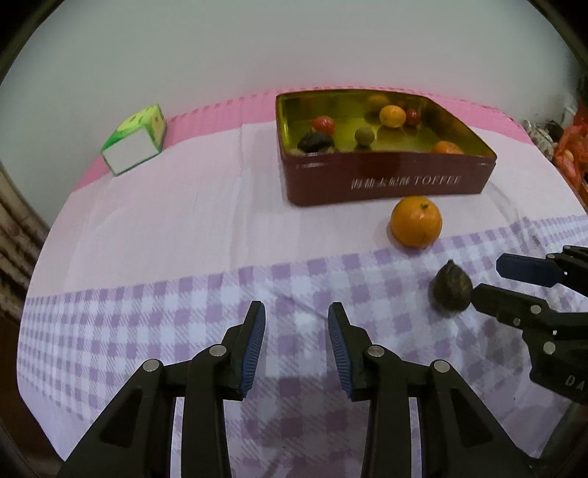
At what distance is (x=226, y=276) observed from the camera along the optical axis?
0.161 m

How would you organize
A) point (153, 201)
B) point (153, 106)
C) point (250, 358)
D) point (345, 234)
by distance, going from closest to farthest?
1. point (250, 358)
2. point (345, 234)
3. point (153, 201)
4. point (153, 106)

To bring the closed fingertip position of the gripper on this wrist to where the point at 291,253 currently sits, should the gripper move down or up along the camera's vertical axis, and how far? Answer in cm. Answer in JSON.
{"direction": "up", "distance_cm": 3.1}

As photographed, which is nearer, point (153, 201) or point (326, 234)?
point (326, 234)

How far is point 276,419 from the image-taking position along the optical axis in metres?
0.105

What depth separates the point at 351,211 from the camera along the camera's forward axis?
188 millimetres

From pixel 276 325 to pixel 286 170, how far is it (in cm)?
11.4

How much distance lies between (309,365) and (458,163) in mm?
210

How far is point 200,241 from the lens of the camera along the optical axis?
0.183 metres

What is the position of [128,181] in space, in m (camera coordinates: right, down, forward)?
(-0.254, -0.102, 0.262)

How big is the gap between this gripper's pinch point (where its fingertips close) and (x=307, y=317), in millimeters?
16

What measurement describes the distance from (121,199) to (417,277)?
13.86 inches

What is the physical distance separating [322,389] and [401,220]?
0.125 metres

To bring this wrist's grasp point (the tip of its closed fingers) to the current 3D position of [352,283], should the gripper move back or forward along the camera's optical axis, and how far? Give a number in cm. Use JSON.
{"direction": "forward", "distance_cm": 2.1}

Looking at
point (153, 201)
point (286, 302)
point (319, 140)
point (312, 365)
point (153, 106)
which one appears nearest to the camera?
point (312, 365)

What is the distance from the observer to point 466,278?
0.392 ft

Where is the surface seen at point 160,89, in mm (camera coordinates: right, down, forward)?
(-289, -339, 327)

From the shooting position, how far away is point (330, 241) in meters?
0.173

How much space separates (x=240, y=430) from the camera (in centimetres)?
10.1

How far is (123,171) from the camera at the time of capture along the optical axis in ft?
0.921

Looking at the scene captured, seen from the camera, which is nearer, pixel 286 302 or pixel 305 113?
pixel 286 302

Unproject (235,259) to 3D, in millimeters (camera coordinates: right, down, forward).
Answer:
(-46, 9, 170)

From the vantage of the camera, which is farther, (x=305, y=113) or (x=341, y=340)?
(x=305, y=113)

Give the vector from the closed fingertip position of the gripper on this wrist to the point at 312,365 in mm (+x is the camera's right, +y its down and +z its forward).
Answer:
(10, 35, -8)

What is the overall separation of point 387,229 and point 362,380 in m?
0.135

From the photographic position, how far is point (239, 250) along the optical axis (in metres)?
0.175

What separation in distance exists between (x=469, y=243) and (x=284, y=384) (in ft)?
0.621
